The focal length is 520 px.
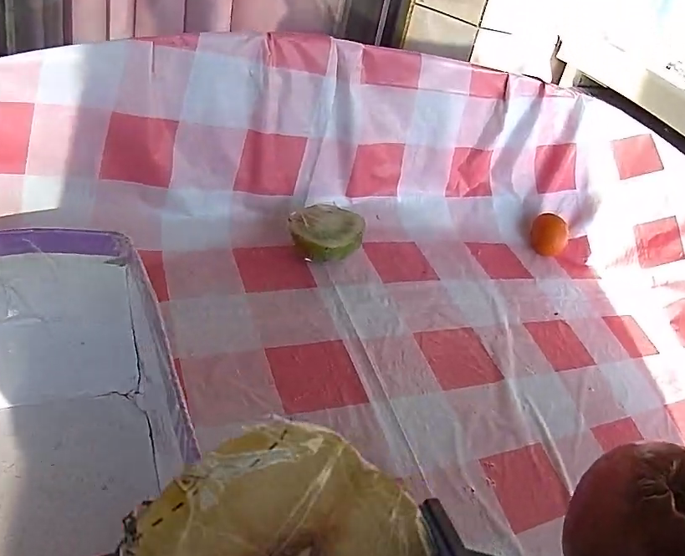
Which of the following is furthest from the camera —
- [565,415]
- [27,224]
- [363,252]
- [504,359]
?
[363,252]

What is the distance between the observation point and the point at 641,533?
12.5 centimetres

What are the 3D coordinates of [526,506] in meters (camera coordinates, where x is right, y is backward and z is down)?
(0.120, -0.289, 0.138)

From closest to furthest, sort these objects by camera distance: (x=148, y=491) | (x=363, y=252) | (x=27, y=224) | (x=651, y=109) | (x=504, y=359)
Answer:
(x=148, y=491) < (x=27, y=224) < (x=504, y=359) < (x=363, y=252) < (x=651, y=109)

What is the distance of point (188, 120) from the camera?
37.0 centimetres

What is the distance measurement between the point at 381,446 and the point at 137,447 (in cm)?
14.6

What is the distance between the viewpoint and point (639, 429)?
369 millimetres

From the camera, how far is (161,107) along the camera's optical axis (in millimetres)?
353

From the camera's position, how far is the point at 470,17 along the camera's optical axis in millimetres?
570

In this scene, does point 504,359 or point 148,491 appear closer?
point 148,491

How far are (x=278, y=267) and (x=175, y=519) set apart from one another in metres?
0.333

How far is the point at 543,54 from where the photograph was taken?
69.7 cm

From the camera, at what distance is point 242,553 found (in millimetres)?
79

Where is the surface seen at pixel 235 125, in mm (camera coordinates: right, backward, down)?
(-81, -391, -123)

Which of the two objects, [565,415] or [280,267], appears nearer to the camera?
[565,415]

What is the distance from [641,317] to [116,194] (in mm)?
529

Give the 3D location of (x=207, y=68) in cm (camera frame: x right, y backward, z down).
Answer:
(-9.5, -35.4, -16.0)

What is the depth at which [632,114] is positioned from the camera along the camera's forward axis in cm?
65.3

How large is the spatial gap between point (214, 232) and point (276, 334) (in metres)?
0.118

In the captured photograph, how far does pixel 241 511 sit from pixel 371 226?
0.417 m

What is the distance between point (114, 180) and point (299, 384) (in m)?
0.209

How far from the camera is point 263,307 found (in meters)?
0.373
